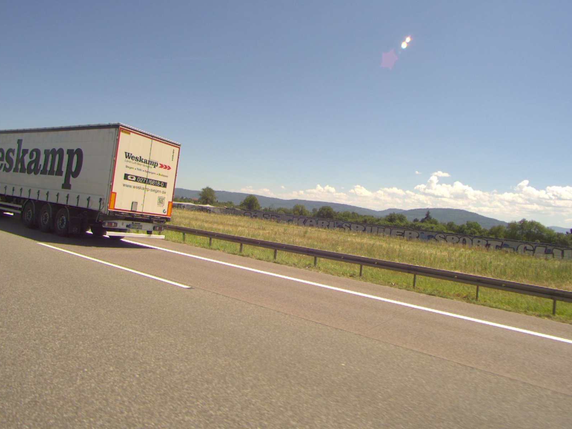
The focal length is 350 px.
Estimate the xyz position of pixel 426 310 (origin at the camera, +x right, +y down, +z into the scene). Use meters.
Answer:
(3.33, 2.19, 8.22)

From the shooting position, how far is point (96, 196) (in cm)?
1216

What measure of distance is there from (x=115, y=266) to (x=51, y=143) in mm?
8550

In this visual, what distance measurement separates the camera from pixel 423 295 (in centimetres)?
1058

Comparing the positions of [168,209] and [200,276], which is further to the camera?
[168,209]

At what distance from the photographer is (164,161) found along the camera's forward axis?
12.2 meters

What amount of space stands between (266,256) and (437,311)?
10399 millimetres

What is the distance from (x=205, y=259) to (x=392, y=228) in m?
49.2

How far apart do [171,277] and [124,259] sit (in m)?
2.70

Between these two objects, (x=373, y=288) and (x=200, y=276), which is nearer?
(x=200, y=276)

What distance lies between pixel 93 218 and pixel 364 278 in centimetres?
994

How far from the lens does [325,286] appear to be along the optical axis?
33.9ft

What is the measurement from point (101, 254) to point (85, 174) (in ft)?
12.2

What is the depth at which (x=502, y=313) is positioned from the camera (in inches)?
366

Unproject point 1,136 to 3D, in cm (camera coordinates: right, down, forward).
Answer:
(-1319, -350, 1684)

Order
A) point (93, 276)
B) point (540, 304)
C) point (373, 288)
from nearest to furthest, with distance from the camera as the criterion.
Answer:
point (93, 276) → point (373, 288) → point (540, 304)

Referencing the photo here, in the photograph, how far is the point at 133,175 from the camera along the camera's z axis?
11.3m

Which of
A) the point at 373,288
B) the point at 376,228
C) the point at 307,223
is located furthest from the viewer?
the point at 307,223

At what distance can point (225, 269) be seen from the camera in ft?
35.1

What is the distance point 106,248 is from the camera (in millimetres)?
11553

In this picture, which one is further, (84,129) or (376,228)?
(376,228)

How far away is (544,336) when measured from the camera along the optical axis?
742 centimetres

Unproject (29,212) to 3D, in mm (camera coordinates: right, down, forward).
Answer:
(-11273, -50, 15828)
